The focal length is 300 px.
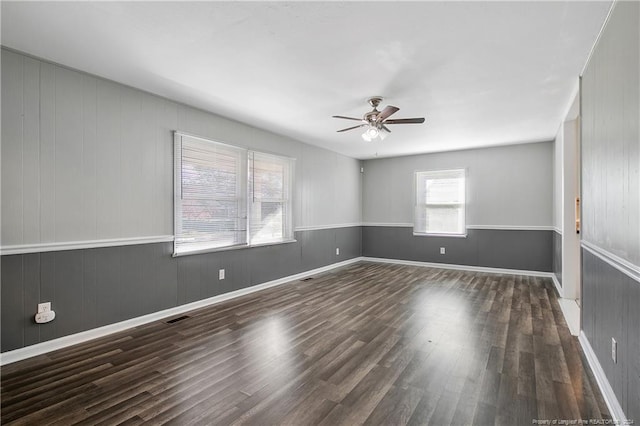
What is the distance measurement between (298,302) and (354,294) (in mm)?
910

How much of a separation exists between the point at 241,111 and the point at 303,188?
207cm

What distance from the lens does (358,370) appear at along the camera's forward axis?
2.34 metres

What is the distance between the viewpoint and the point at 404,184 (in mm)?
7039

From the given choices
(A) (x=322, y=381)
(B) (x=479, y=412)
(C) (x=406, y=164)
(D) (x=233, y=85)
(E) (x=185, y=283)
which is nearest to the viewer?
(B) (x=479, y=412)

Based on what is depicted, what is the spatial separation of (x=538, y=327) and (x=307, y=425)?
9.20 ft

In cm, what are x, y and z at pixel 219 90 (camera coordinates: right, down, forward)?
(-109, -132, 328)

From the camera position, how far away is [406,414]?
1827 millimetres

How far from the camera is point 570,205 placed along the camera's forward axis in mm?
4094

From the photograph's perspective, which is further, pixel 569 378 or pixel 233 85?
pixel 233 85

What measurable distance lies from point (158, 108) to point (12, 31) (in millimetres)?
1326

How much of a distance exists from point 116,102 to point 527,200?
6.72m

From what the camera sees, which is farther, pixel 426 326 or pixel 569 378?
pixel 426 326

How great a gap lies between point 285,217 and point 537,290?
4178 mm

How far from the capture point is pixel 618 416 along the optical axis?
1.72m

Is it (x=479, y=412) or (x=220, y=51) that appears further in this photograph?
(x=220, y=51)

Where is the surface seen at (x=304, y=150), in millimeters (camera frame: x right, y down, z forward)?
(-294, -1186, 5750)

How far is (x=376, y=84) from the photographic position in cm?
308

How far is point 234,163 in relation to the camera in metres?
4.31

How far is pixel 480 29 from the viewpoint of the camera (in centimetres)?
215

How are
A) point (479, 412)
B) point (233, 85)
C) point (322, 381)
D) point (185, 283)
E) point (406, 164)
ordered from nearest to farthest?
1. point (479, 412)
2. point (322, 381)
3. point (233, 85)
4. point (185, 283)
5. point (406, 164)

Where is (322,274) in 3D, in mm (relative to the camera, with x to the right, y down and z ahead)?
(49, 1202, 5926)

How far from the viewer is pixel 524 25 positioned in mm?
2104
